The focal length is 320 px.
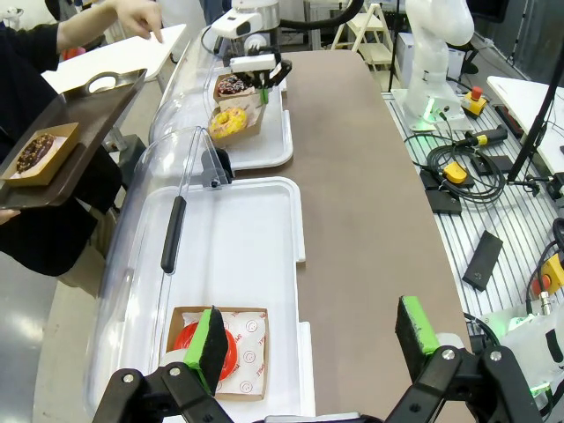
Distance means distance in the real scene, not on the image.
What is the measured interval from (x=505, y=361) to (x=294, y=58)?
40.36 inches

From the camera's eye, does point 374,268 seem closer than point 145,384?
No

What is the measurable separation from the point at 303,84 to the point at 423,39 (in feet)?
1.244

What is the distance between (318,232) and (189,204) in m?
0.252

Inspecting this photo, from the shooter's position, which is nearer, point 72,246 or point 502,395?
point 502,395

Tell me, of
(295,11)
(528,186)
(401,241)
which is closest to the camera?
(401,241)

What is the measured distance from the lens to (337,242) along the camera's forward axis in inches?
20.91

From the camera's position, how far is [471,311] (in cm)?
56.4

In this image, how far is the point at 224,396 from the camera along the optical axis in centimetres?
38.1

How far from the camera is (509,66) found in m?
2.745

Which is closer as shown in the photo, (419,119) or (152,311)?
(152,311)

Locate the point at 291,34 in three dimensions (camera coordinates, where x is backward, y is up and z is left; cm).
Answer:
(-325.5, 206.1, -11.4)

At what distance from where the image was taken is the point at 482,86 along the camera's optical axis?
246.1 cm

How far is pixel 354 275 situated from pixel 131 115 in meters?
2.449

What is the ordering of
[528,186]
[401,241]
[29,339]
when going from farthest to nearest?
[29,339] → [528,186] → [401,241]

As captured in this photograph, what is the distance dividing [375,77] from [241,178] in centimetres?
188.0

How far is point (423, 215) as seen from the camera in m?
0.548

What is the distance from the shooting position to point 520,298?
56.1cm

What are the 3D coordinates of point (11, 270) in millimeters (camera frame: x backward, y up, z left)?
(-1627, -380, 1868)

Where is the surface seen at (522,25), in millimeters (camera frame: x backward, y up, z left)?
(-2254, 2027, -2579)

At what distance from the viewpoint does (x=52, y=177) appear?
38.3 cm

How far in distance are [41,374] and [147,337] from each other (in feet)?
4.862

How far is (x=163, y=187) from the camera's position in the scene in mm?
403
